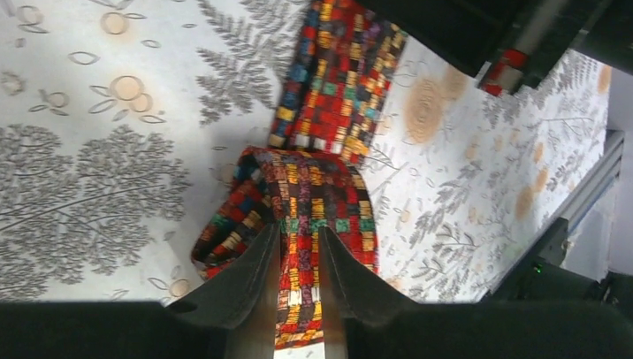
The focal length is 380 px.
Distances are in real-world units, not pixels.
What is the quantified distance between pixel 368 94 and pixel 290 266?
11.8 cm

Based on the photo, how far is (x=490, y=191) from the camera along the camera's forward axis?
362 millimetres

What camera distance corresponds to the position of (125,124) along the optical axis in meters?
0.152

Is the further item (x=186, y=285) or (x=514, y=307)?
(x=186, y=285)

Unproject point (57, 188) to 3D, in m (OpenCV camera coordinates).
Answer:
(-0.099, 0.004, 0.141)

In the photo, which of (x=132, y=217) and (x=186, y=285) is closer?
(x=132, y=217)

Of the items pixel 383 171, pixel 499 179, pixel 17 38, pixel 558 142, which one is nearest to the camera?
pixel 17 38

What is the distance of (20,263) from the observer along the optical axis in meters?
0.139

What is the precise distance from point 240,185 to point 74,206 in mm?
69

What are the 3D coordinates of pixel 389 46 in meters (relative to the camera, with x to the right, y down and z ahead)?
(0.043, -0.079, 0.227)

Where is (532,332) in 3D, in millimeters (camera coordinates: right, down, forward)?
(19, 13, 33)

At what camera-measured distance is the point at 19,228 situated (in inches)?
5.37

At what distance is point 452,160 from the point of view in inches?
12.13

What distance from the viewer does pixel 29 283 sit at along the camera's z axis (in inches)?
5.60

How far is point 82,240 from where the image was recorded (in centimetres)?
15.1

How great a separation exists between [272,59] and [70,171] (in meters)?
0.103

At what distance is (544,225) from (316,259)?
41.9cm

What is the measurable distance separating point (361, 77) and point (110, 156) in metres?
0.136

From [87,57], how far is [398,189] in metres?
0.203

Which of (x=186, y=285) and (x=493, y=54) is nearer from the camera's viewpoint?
(x=493, y=54)

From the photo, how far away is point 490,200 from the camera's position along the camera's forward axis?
367mm

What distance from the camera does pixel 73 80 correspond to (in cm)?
13.7

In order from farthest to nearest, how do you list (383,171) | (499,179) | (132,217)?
(499,179) → (383,171) → (132,217)
